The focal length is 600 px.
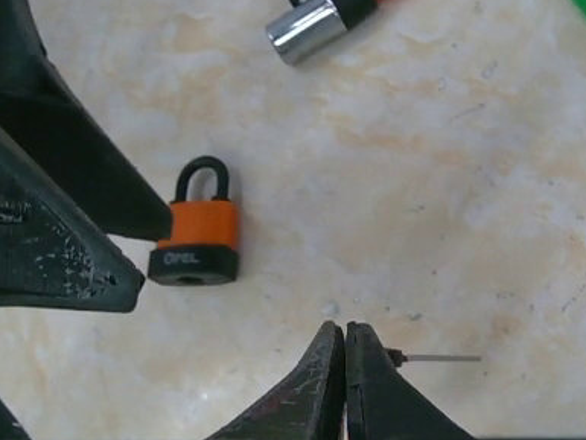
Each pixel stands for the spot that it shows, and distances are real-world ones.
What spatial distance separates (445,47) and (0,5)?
202mm

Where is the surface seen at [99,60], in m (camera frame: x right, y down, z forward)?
(-0.125, -0.104, 0.413)

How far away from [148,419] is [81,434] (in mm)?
44

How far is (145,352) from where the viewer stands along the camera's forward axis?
33.3 centimetres

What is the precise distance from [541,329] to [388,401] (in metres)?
0.188

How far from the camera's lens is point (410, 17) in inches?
12.86

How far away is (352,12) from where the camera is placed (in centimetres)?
32.3

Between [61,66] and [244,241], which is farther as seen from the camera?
[61,66]

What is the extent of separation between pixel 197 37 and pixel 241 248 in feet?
0.472

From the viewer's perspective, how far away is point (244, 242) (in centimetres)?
32.8

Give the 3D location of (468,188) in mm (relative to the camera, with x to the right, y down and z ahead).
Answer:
(85, -16, 285)

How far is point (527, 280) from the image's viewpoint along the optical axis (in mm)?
261

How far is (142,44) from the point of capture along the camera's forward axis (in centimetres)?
40.2

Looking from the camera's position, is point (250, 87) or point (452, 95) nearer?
point (452, 95)

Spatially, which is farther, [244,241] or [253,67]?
[253,67]

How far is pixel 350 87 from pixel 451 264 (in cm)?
11.5

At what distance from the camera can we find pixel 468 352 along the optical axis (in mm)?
262

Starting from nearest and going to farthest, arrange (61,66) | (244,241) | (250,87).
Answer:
(244,241) → (250,87) → (61,66)

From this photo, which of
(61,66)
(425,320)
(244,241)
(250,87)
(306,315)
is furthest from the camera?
(61,66)

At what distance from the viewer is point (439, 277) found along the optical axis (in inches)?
10.93

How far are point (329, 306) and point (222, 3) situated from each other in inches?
8.14

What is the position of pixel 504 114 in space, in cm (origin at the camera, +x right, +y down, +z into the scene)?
(10.5, -5.2, 28.8)

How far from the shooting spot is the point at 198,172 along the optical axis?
354mm
